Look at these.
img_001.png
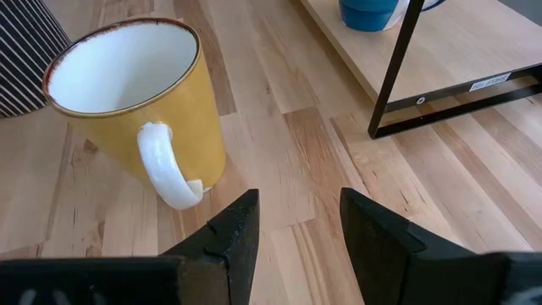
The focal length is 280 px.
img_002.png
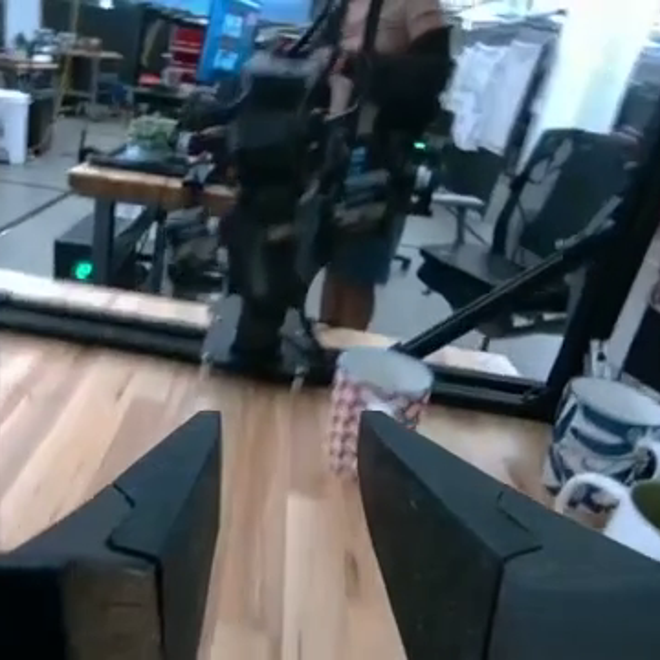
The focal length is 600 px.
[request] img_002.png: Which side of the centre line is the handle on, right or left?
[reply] right
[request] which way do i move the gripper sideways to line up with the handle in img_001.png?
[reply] left
